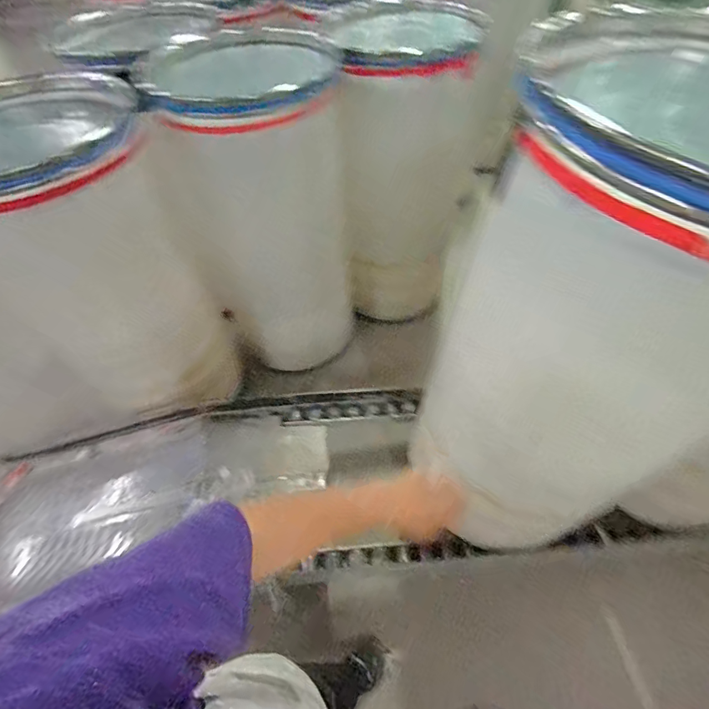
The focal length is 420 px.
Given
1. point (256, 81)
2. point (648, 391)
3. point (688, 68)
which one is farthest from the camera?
point (256, 81)

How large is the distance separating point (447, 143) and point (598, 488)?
47.05 inches

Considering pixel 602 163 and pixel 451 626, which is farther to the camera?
pixel 451 626

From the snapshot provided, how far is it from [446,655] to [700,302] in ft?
3.428

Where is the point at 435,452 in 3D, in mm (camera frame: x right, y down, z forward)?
(226, 276, 1164)

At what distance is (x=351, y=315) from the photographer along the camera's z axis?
1.761 meters

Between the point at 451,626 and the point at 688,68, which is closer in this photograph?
the point at 688,68

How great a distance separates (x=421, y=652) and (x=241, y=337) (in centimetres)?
121.1

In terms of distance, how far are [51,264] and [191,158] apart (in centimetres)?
53.8

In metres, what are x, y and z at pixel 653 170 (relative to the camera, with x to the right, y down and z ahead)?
(0.347, -0.213, 0.482)

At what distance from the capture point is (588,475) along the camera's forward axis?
0.974 metres

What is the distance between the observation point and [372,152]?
1.469 m

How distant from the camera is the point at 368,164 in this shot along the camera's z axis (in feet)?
4.908

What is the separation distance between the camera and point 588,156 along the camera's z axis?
50.4cm

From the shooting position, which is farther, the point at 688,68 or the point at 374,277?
the point at 374,277

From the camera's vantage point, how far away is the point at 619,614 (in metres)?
1.102

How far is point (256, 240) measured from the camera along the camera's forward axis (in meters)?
1.545

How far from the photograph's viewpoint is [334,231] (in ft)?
5.324

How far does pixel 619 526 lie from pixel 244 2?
7.208 ft

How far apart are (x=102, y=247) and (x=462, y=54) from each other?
4.205ft

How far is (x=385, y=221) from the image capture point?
1628 mm

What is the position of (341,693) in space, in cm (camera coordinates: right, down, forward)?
(-3.4, 88.5, 108.6)

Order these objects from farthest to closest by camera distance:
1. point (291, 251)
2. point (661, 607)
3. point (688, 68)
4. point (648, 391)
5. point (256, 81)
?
point (291, 251) → point (256, 81) → point (661, 607) → point (648, 391) → point (688, 68)
